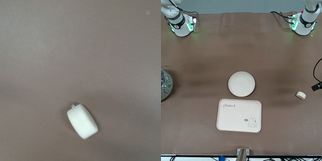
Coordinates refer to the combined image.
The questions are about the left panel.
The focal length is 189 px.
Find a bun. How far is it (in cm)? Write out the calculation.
Location: (82, 121)
Edge pixels: (72, 125), (90, 114)
Size in pixels = √((90 − 72)² + (125 − 114)²) = 21 px
Real size ≈ 4.0 cm
Depth = focal length × real size ÷ size in pixels = 189 × 4.0 ÷ 21 = 36.0 cm
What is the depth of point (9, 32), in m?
0.348
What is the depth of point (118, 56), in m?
0.355
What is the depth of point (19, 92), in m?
0.371
